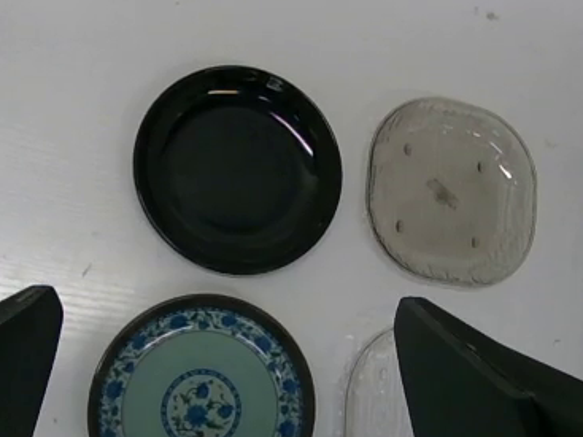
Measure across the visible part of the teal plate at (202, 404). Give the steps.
Real size ≈ 14.8 cm
Edges: (89, 412), (313, 412)
Size in pixels = 313 - 89 = 224 px
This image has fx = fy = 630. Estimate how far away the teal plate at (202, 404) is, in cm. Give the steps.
Distance from the camera = focal length * real size / size in pixels = 630 * 14.8 / 224 = 41.6 cm
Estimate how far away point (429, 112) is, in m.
0.50
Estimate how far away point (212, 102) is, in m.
0.45
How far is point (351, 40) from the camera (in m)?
0.49
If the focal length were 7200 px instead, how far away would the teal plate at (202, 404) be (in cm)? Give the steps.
Distance from the camera = focal length * real size / size in pixels = 7200 * 14.8 / 224 = 475.7 cm
